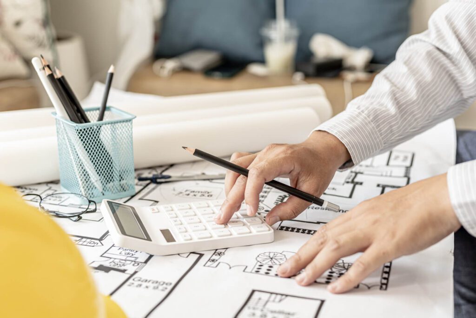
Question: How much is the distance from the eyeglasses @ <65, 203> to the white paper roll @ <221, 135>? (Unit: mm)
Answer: roughly 226 mm

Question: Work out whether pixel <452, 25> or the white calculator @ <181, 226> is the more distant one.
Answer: Probably pixel <452, 25>.

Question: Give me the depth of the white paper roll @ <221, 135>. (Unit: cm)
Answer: Estimated at 100.3 cm.

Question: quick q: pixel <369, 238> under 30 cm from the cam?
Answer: no

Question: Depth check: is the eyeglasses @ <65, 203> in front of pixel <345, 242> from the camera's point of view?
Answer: no

